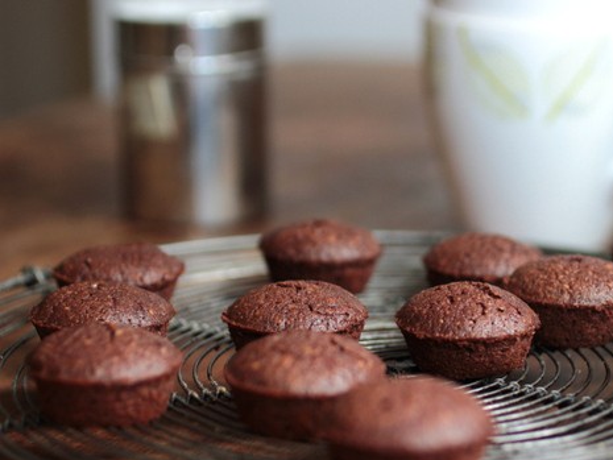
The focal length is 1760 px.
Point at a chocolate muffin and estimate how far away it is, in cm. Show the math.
Position in the image: (297, 381)
Opposite edges: (233, 398), (381, 360)
Size in pixels = sqrt((381 - 233)^2 + (398 - 360)^2) = 153 px
Actual size: about 4.8 cm
Distance from the camera = focal length * actual size / size in pixels = 1760 * 4.8 / 153 = 55.2 cm
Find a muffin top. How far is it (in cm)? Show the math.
Position in the image: (409, 417)
Opposite edges: (335, 417), (489, 417)
Size in pixels = 489 - 335 = 154 px
Actual size: about 4.6 cm
Distance from the camera = focal length * actual size / size in pixels = 1760 * 4.6 / 154 = 52.6 cm
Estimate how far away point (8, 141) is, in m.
1.000
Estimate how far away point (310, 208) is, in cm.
90.2
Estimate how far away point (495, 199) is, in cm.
80.3
